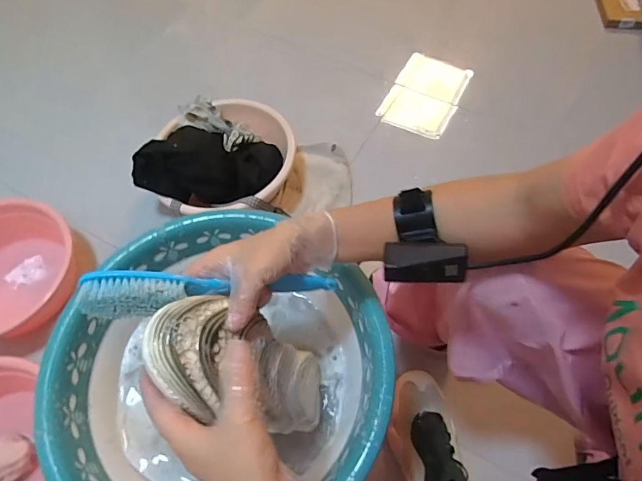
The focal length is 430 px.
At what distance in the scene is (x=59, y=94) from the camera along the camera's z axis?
1.86 meters

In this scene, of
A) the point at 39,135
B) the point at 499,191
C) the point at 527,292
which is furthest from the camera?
the point at 39,135

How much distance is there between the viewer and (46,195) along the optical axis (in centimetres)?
194.3

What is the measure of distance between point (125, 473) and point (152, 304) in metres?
0.22

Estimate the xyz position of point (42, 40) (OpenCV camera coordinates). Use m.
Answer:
(-1.167, -0.840, 1.772)

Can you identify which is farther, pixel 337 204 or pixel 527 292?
pixel 337 204

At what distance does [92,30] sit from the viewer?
1.85 m

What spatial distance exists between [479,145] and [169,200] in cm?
113.6

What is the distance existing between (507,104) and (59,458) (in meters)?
1.49

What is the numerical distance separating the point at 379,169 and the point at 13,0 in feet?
5.22

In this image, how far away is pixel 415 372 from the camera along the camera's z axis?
76.2 cm

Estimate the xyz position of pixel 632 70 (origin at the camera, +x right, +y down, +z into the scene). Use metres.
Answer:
(0.951, -0.520, 1.304)

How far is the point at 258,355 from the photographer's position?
391 millimetres

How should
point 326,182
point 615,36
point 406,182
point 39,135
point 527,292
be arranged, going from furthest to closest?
point 39,135
point 406,182
point 615,36
point 326,182
point 527,292

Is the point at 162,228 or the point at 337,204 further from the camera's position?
the point at 337,204

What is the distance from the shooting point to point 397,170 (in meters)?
1.65

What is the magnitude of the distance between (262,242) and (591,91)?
4.663 feet

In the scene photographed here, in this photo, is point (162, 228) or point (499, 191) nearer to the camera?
point (499, 191)

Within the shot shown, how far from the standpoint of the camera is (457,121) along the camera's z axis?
148.4 centimetres

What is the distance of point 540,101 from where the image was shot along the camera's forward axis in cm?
140.5

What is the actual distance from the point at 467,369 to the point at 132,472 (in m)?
0.39

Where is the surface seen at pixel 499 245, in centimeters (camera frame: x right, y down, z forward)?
(15.6, 0.5, 37.1)

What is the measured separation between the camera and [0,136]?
1763mm
